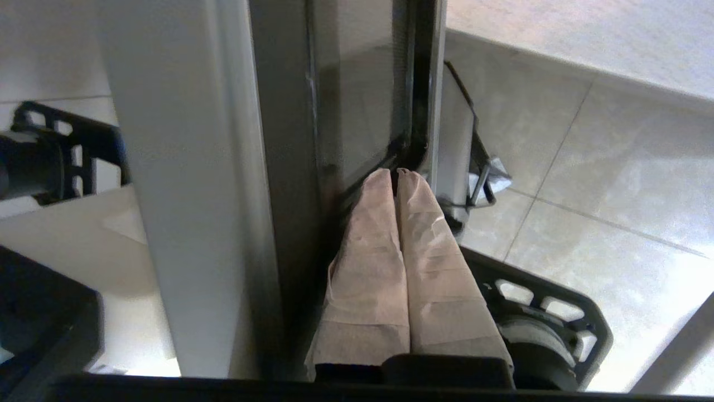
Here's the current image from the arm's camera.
Of point column 675, row 352 and point column 51, row 144, the camera is farther from point column 51, row 144.
Seen from the camera, point column 83, row 167 lies at a depth of 55.2 cm.
As the crow flies, point column 49, row 179 to point column 675, row 352 is 79.3 cm.
Point column 47, row 126 lies at roughly 54.6 cm from the camera.
